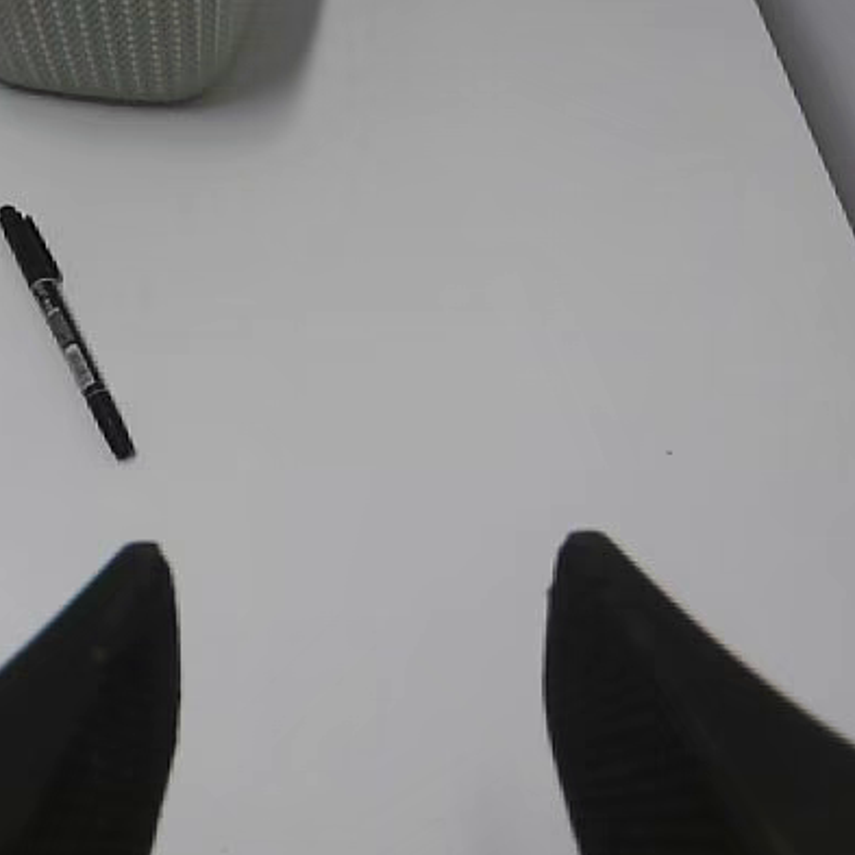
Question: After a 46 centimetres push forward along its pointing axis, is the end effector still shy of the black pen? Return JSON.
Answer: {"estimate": false}

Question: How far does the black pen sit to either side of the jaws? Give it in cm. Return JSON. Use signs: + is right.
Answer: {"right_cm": -12.9}

